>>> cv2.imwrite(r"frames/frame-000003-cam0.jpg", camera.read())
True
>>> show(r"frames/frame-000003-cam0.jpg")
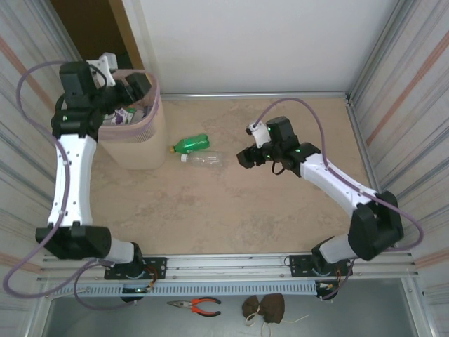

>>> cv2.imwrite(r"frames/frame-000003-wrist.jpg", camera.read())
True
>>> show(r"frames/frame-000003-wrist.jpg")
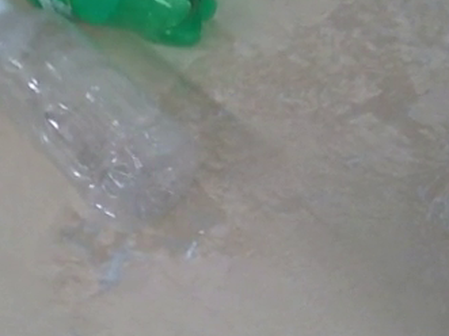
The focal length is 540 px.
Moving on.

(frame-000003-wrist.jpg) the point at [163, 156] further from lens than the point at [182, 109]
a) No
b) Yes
a) No

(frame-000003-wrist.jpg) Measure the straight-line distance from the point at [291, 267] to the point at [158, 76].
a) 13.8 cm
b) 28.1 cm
a) 13.8 cm

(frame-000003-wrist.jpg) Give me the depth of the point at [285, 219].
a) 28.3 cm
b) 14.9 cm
a) 28.3 cm

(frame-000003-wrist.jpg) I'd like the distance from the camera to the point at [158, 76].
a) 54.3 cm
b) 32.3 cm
b) 32.3 cm

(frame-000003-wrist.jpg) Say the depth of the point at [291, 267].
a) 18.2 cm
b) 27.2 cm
b) 27.2 cm

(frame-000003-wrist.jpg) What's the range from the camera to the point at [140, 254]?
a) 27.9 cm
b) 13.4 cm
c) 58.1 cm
a) 27.9 cm

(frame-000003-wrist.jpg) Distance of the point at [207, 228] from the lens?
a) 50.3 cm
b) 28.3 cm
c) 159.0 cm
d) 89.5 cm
b) 28.3 cm

